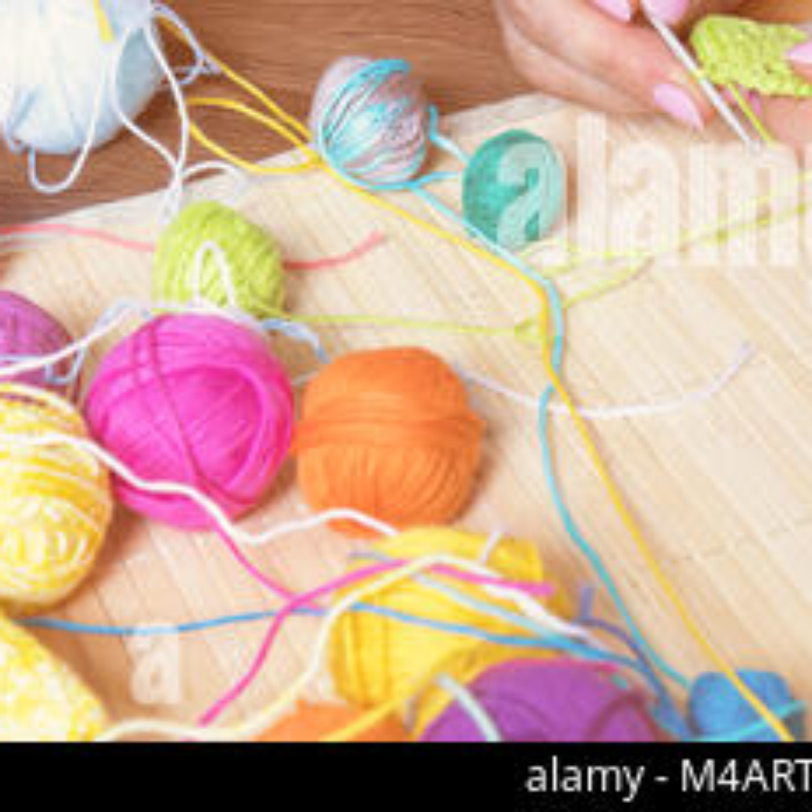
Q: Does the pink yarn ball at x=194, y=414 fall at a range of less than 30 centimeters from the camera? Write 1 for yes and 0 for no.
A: 0
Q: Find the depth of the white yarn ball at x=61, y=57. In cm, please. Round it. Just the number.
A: 68
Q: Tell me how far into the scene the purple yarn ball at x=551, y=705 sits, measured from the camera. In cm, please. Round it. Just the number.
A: 51
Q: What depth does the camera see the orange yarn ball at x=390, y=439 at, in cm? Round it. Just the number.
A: 57
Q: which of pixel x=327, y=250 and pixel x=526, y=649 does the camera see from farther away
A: pixel x=327, y=250
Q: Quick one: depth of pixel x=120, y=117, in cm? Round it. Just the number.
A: 70
